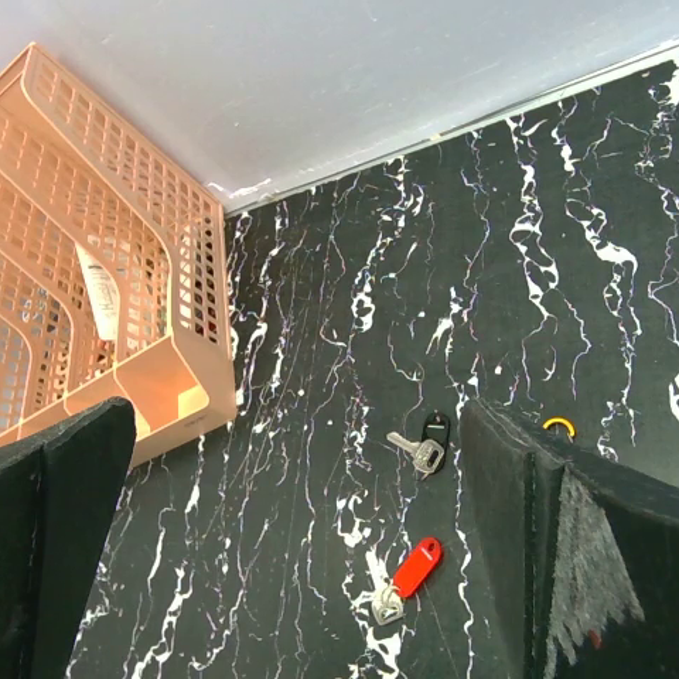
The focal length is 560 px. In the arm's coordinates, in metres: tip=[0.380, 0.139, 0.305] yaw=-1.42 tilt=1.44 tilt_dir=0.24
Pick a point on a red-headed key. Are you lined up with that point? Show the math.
Red-headed key: pixel (415, 566)
Going straight down, the gripper lands at: (562, 556)
Offset right in the image: about -0.101 m
Offset up in the image: about 0.003 m
Image right, in the arm's axes = (cos(yaw), sin(yaw)) = (cos(-1.42), sin(-1.42)) = (0.150, -0.989)
Image up, in the arm's axes = (-sin(yaw), cos(yaw)) = (0.989, 0.150)
Move = offset right * image right + offset up * image up = -0.101 * (0.150, -0.989) + 0.003 * (0.989, 0.150) = (-0.012, 0.100) m
Goal = tip + move = (0.380, 0.139) + (-0.012, 0.100) = (0.368, 0.239) m
Distance to move = sqrt((-0.012)^2 + 0.100^2) = 0.101 m
Lined up (within 0.02 m)? 0.101 >= 0.02, so no
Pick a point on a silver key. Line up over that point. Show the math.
Silver key: pixel (418, 451)
Going straight down, the gripper lands at: (562, 556)
Offset right in the image: about -0.090 m
Offset up in the image: about 0.087 m
Image right, in the arm's axes = (cos(yaw), sin(yaw)) = (cos(-1.42), sin(-1.42)) = (0.150, -0.989)
Image up, in the arm's axes = (-sin(yaw), cos(yaw)) = (0.989, 0.150)
Move = offset right * image right + offset up * image up = -0.090 * (0.150, -0.989) + 0.087 * (0.989, 0.150) = (0.073, 0.102) m
Goal = tip + move = (0.380, 0.139) + (0.073, 0.102) = (0.453, 0.241) m
Distance to move = sqrt(0.073^2 + 0.102^2) = 0.125 m
Lined up before moving (within 0.02 m)? 0.125 >= 0.02, so no
